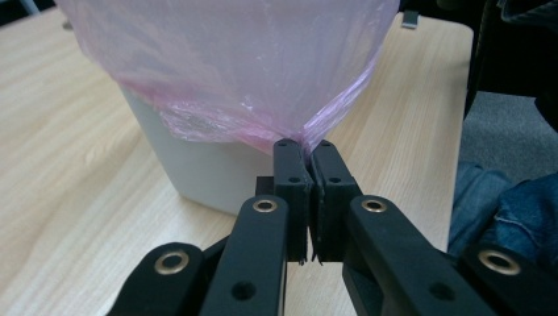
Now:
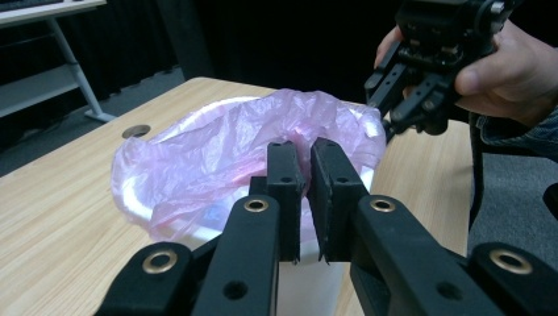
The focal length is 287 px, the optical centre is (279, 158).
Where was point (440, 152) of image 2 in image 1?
[437, 44]
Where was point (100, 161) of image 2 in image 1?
[35, 53]
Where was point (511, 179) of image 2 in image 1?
[484, 111]
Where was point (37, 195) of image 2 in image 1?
out of view
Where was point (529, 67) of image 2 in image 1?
out of view
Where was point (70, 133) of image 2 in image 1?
hidden
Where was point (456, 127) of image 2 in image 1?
[454, 23]
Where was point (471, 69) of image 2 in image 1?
out of view
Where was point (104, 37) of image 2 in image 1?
out of view
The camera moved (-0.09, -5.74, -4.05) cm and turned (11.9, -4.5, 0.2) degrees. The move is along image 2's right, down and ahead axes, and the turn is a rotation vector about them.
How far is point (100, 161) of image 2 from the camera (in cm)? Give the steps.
Same point in image 1: (35, 53)
Lens distortion: small
Without the rotation = (35, 53) rotated by (-11.9, 4.5, -0.2) degrees = (82, 121)
Disparity in y = 121 − 161 = -40 px
Pixels from centre = 121 − 158 = -37 px
Depth = (focal length × move down − pixels from centre × move ahead) / disparity = (287 × (-5.74) − (-37) × (-4.05)) / (-40) = (-1647.38 − 149.85) / (-40) = -1797.23 / (-40) = 44.9 cm
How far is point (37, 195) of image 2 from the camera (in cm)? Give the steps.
Same point in image 1: out of view, so can't triangulate
Depth by eye ≈ 38.6 cm
